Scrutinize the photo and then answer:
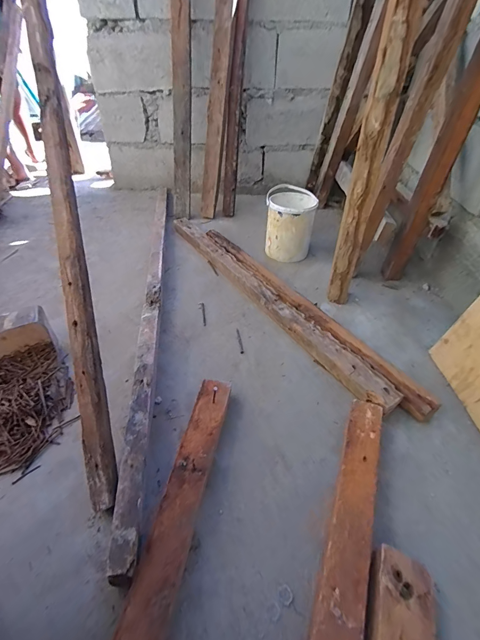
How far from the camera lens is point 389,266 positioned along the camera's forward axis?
1.105 metres

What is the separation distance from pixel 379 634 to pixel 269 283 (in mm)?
796

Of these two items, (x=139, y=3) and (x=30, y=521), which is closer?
(x=30, y=521)

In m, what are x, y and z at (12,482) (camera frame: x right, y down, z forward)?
(-0.414, 0.295, 0.570)

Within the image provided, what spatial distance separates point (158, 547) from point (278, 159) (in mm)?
1702

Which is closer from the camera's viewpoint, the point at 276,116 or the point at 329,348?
the point at 329,348

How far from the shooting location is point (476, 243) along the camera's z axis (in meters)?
0.941

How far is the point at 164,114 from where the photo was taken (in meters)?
1.553

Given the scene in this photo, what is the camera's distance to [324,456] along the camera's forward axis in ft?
2.048

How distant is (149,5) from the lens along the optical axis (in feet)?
4.312

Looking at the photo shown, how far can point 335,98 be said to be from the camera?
3.327 feet

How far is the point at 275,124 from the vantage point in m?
1.550

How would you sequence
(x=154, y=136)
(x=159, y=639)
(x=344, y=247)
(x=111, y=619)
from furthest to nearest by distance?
(x=154, y=136) → (x=344, y=247) → (x=111, y=619) → (x=159, y=639)

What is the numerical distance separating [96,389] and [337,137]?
146.9cm

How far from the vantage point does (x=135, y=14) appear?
4.389 ft

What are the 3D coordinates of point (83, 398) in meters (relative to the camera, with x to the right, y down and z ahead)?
(-0.271, 0.135, 0.542)

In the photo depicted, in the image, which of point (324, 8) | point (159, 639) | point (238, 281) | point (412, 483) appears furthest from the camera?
point (324, 8)

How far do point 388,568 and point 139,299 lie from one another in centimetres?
84.7

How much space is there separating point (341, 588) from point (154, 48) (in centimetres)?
189.5

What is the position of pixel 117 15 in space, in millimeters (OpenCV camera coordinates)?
(-527, -1307, 1348)

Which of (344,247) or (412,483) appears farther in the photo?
(344,247)

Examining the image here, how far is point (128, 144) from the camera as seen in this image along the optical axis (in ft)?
5.396

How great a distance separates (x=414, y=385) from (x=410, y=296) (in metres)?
0.446
